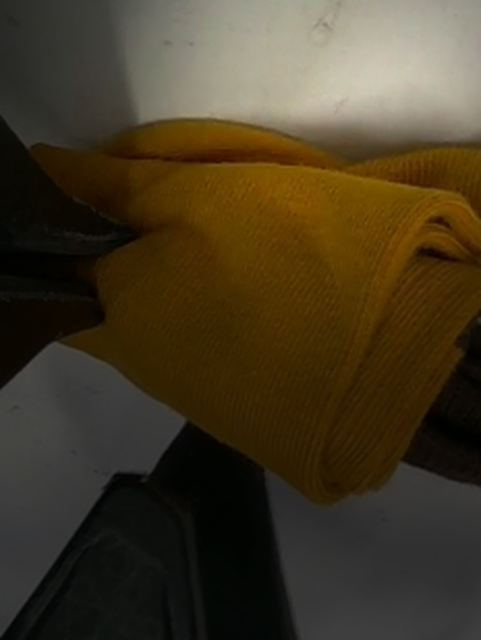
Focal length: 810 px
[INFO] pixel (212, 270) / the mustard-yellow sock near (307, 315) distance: 1.7 cm
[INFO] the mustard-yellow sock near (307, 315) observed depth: 11.6 cm
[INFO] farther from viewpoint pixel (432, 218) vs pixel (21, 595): pixel (21, 595)
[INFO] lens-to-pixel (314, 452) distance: 11.4 cm
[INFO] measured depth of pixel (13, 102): 15.7 cm
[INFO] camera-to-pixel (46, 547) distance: 39.3 cm
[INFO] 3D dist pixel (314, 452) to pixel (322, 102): 6.3 cm
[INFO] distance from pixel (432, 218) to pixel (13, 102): 8.7 cm
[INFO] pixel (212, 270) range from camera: 12.4 cm
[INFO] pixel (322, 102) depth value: 14.2 cm
